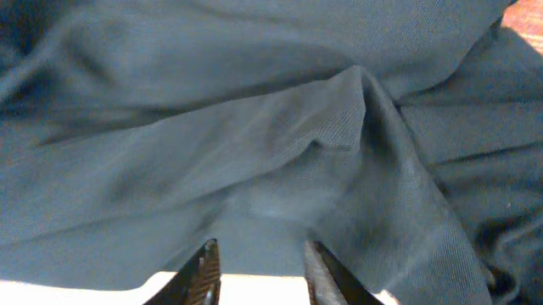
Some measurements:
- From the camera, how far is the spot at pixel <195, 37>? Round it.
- 5 inches
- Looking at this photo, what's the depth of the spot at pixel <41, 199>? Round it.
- 5 inches
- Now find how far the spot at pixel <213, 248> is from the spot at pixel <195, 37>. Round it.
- 4 inches
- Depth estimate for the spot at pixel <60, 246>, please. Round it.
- 6 inches
